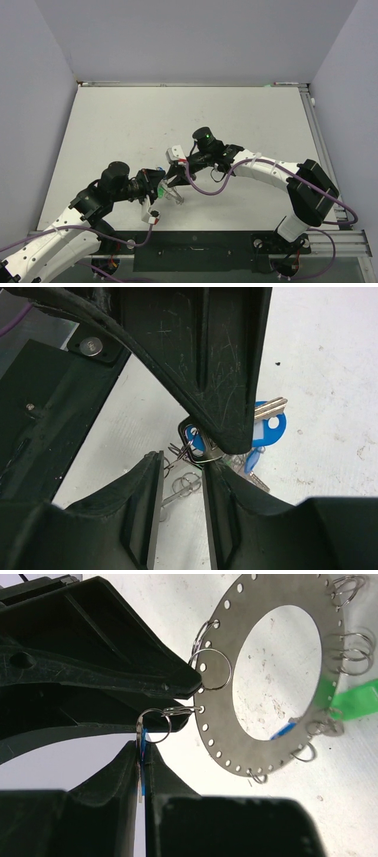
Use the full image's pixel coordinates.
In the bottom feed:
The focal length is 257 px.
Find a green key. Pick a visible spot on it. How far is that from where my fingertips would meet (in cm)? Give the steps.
Where the fingertips would meet: at (142, 747), depth: about 14.9 cm
Green key: at (360, 699), depth: about 19.3 cm
Forward = object depth - fingertip depth = 19.3 - 14.9 = 4.4 cm
Right of the fingertips: about 16.5 cm
Down from the fingertips: about -3.2 cm
Distance = sqrt(forward^2 + right^2 + down^2) = sqrt(4.4^2 + 16.5^2 + (-3.2)^2) = 17.4 cm
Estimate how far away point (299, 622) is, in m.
0.218
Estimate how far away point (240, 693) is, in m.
0.318
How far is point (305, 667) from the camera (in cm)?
22.7
